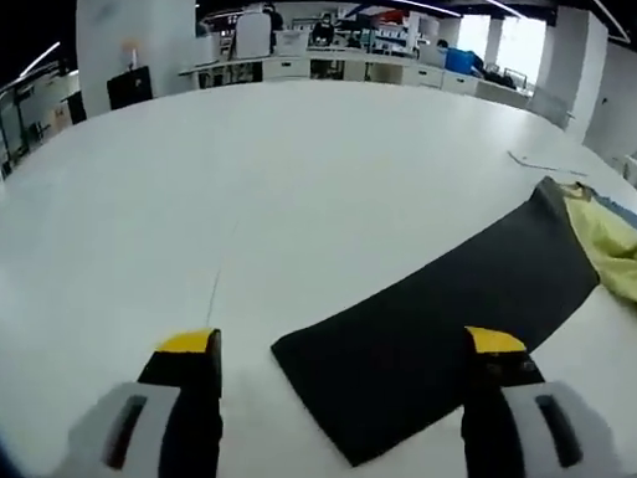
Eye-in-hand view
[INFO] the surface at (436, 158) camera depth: 13.4 in
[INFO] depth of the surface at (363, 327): 6.3 in
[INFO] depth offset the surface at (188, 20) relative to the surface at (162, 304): 62.0 in
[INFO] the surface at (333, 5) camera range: 166.1 in
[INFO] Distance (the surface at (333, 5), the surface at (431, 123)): 248.7 in
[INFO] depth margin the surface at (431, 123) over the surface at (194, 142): 3.2 in
